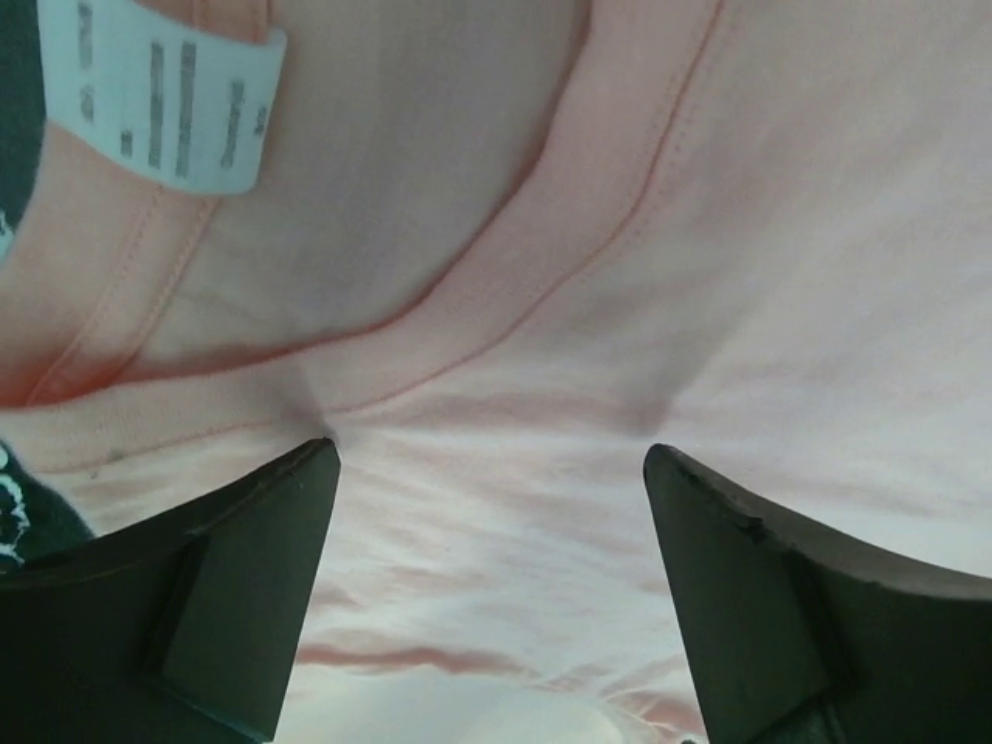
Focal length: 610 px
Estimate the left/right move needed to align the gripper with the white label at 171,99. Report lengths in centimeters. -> left by 5.1 centimeters
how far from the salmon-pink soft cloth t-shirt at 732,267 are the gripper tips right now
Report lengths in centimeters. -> approximately 7.1 centimeters
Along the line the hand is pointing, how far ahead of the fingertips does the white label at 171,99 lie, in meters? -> approximately 0.014 meters
